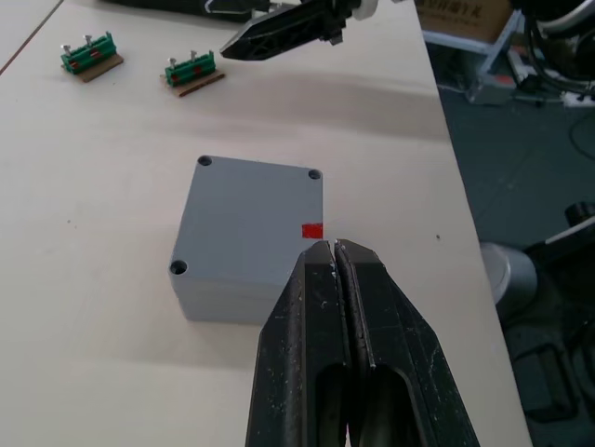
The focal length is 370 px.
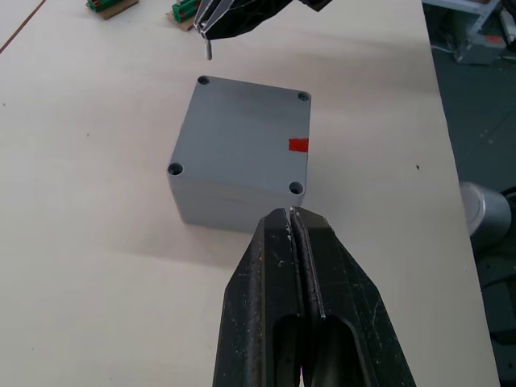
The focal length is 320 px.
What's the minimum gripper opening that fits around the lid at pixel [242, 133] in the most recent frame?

Around 6.7cm.

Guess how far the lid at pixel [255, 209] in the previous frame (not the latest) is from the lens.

Around 18.5cm.

